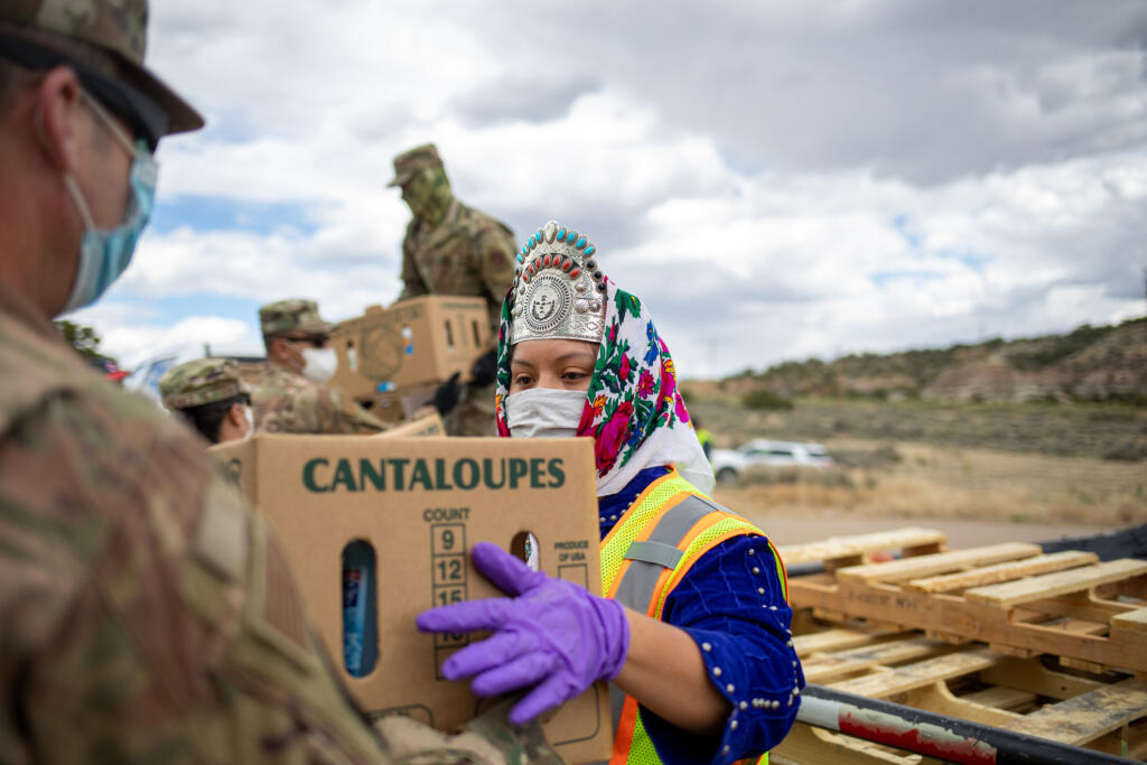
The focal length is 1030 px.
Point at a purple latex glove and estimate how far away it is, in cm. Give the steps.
Position in the image: (531, 635)
Opposite edges: (419, 615), (625, 654)
Span in the image = √((625 − 419)² + (654 − 615)²) = 210 px
Physical span ≈ 18.0 cm
Depth = focal length × physical span ÷ span in the image = 1030 × 18.0 ÷ 210 = 88.3 cm
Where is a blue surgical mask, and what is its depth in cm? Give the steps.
Position in the image: (120, 239)
Opposite edges: (90, 302), (140, 140)
Span in the image = √((140 − 90)² + (302 − 140)²) = 170 px
Physical span ≈ 13.1 cm
Depth = focal length × physical span ÷ span in the image = 1030 × 13.1 ÷ 170 = 79.4 cm
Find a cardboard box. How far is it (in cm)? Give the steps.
Position in the image: (410, 343)
Opposite edges: (338, 364), (488, 320)
Span in the image = √((488 − 338)² + (364 − 320)²) = 156 px
Physical span ≈ 45.4 cm
Depth = focal length × physical span ÷ span in the image = 1030 × 45.4 ÷ 156 = 299.8 cm
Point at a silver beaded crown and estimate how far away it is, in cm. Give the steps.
Position in the image: (558, 288)
Opposite edges: (556, 337), (559, 224)
Span in the image = √((559 − 556)² + (337 − 224)²) = 113 px
Physical span ≈ 15.0 cm
Depth = focal length × physical span ÷ span in the image = 1030 × 15.0 ÷ 113 = 136.7 cm
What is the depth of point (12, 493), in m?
0.606
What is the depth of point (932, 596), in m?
2.100
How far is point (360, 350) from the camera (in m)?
3.086
